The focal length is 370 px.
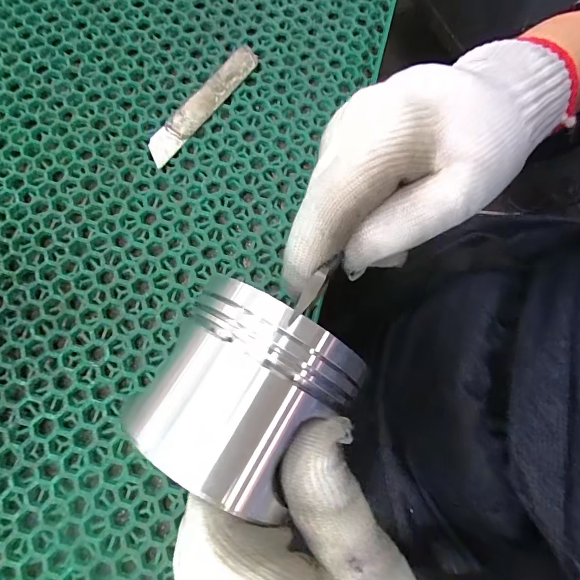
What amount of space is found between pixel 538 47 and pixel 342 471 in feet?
0.642

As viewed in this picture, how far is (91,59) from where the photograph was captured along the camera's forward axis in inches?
9.77

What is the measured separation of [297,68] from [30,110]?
175mm

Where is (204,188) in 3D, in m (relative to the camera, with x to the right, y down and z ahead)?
(-0.052, -0.063, 0.228)

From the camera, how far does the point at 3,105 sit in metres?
0.236

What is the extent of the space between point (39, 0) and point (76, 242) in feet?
0.611

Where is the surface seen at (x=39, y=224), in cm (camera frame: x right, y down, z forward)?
(-14.6, -3.8, 21.7)

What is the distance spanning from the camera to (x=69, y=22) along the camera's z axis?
0.255 metres

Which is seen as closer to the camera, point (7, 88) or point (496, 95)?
point (496, 95)

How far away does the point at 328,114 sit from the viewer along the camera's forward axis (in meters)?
0.245

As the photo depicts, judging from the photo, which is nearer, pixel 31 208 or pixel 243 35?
pixel 31 208

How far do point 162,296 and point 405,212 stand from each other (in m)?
0.141

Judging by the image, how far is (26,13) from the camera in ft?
0.839

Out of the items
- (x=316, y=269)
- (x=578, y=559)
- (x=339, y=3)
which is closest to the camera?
(x=316, y=269)

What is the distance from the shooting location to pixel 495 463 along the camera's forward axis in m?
0.247

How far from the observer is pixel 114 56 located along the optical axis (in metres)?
0.249

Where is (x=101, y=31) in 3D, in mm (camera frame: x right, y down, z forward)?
(-129, -177, 254)

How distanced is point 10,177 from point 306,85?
19.5cm

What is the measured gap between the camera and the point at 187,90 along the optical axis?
24.6cm

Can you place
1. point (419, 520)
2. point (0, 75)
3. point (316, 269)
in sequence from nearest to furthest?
point (316, 269), point (0, 75), point (419, 520)

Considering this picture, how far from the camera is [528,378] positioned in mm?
215

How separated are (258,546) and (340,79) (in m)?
0.264

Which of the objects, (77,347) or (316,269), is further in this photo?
(77,347)
